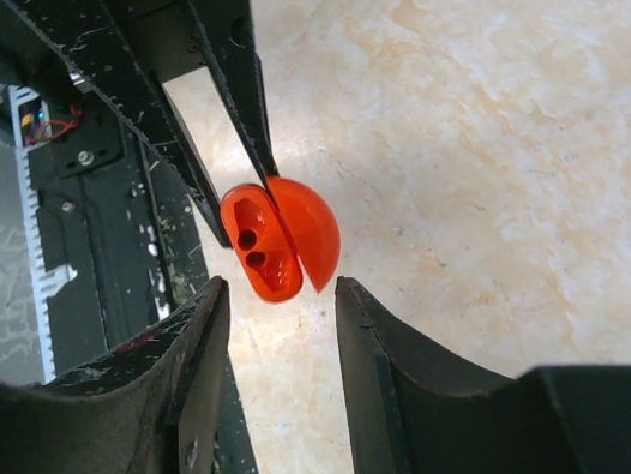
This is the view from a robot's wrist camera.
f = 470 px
**Question:** What depth would a depth sensor at the camera report for the spot at pixel (410, 166)?
**Answer:** The spot at pixel (410, 166) sits about 0.39 metres away.

**Question:** How far is the spot at pixel (5, 322) from me, looking through this camera?
**Answer:** It's 0.43 metres away.

**Question:** How far does the camera sit from the spot at pixel (217, 208)?
**Answer:** I'd estimate 0.19 metres.

**Question:** At what distance from the camera does the spot at pixel (223, 262) appear?
**Answer:** 0.41 metres or so.

**Question:** Which is farther out, the spot at pixel (350, 331) or the spot at pixel (340, 121)?
**Answer:** The spot at pixel (340, 121), it's more distant.

